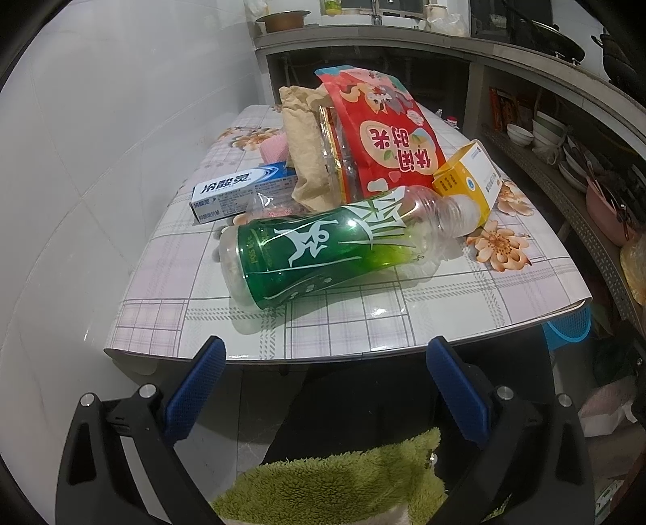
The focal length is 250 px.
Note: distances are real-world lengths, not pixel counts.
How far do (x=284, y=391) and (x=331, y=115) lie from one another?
2.045 feet

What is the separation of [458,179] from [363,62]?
1.367 m

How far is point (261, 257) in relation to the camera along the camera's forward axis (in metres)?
0.159

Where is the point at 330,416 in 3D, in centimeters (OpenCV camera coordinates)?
(0.6, 11.9, 18.0)

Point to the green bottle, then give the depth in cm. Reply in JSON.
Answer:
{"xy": [323, 250], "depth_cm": 16.9}

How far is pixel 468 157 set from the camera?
235 millimetres

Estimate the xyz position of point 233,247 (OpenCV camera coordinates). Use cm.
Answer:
(-6.1, -1.7, 16.0)

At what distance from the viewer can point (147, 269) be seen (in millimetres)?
247

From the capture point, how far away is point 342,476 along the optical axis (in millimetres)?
132

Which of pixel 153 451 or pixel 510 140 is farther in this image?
pixel 510 140

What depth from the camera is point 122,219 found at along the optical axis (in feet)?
0.822

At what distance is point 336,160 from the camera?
0.223 meters

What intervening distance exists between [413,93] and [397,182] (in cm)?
143.7

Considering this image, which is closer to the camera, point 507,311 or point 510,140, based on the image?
point 507,311

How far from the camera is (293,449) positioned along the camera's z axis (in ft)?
0.538

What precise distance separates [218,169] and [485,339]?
0.452 metres

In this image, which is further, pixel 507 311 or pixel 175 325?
pixel 175 325

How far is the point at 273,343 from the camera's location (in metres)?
0.187
